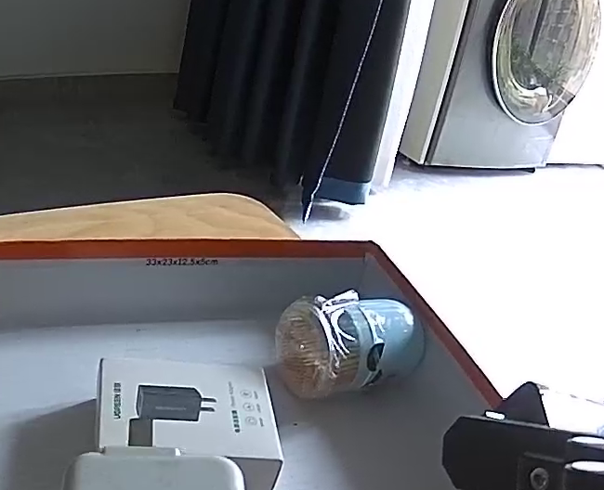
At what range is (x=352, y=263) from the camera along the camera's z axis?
408mm

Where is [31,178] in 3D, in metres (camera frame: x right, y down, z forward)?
(-0.526, -0.142, 1.299)

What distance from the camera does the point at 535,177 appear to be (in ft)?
7.07

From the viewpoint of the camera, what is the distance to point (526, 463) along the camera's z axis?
13.8cm

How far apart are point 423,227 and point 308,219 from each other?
11.99 inches

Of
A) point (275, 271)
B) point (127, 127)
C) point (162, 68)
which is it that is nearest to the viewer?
point (275, 271)

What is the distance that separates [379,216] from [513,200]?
1.856 ft

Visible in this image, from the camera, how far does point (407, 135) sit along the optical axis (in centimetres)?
186.7

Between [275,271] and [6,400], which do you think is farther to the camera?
[275,271]

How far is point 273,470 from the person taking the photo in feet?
0.90

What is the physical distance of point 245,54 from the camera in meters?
1.44

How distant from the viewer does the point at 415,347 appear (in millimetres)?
357

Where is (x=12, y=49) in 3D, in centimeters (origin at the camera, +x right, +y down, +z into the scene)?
(-66.3, -49.1, 152.0)

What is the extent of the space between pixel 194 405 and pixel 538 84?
189.3cm

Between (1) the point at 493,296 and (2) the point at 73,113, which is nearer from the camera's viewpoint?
(1) the point at 493,296

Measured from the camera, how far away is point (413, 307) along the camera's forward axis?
375 mm

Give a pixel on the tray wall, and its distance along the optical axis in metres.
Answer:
[176,286], 0.368 metres

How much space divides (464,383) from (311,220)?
1.09m
